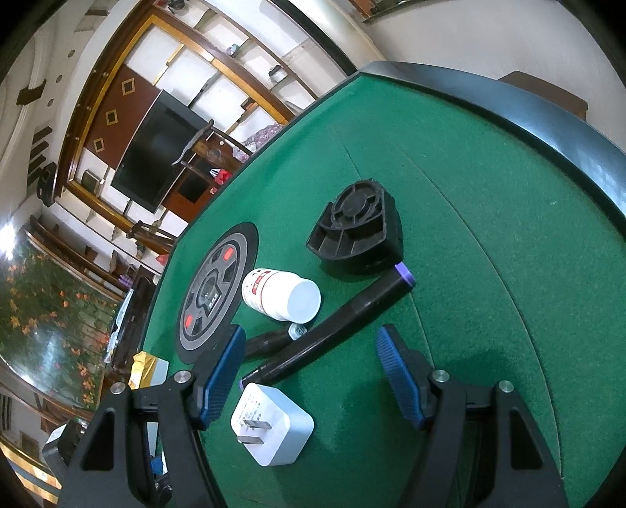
Measured from the camera, the closer of point x=227, y=286 and point x=423, y=206 is point x=423, y=206.
Measured from the camera, the closer of point x=220, y=328 and point x=474, y=356 is point x=474, y=356.
Measured from the camera, the closer of point x=163, y=138 and point x=349, y=285 is point x=349, y=285.
